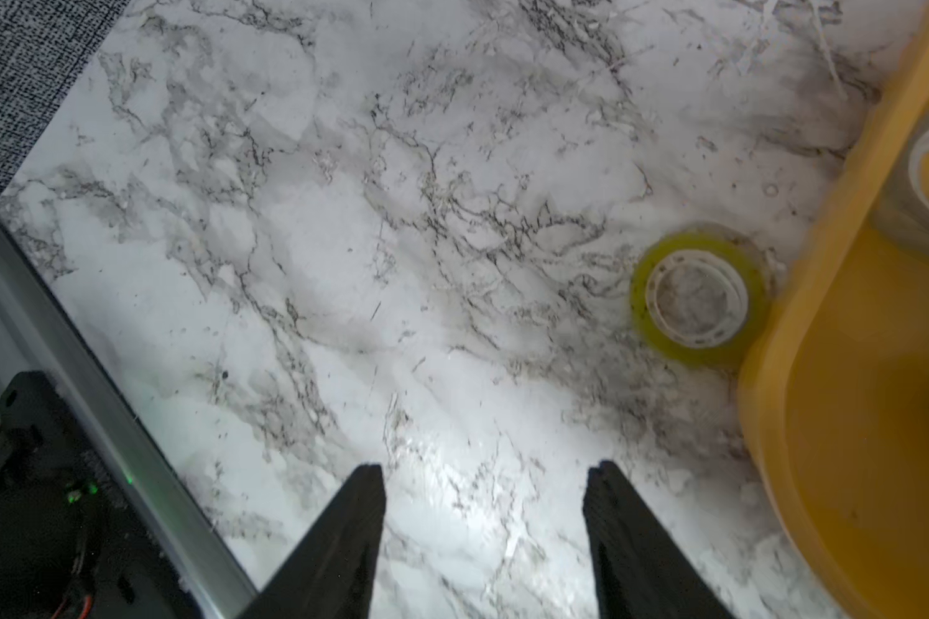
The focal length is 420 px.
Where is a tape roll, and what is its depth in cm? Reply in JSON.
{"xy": [701, 281], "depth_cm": 17.5}
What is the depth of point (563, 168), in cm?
20.7
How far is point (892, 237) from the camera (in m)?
0.157
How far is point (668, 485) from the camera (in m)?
0.168
